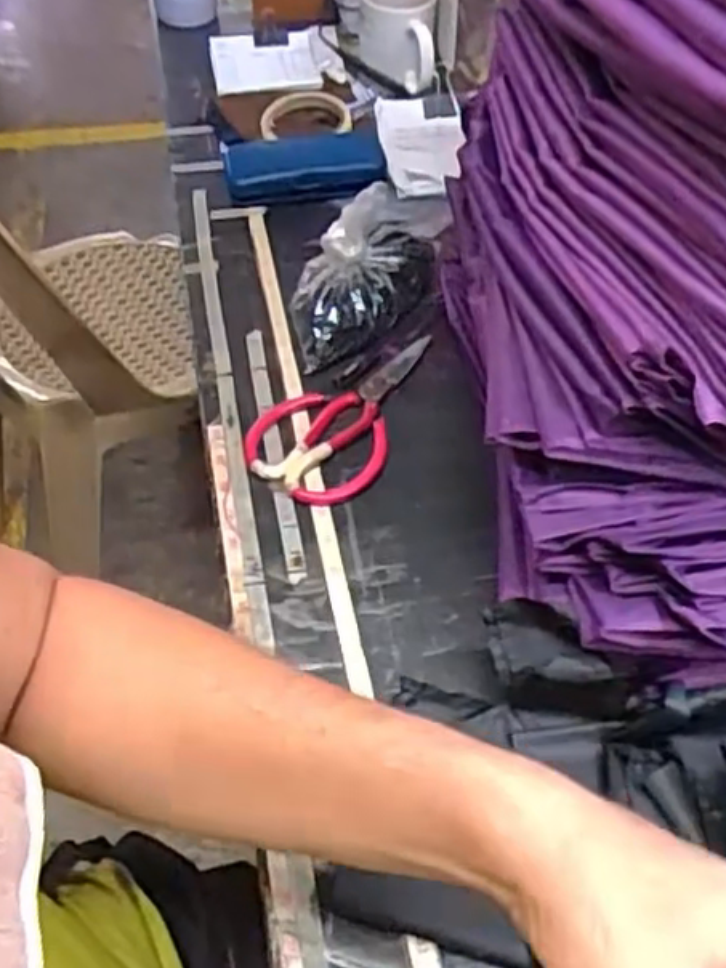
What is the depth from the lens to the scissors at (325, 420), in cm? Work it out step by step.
Opposite edges: (246, 433), (428, 349)
Physical size across the view ≈ 15.4 cm
Apparent size = √((428 − 246)² + (433 − 349)²) = 200 px
Focal length ≈ 950 px
Distance = focal length × physical size ÷ apparent size = 950 × 15.4 ÷ 200 = 73.2 cm
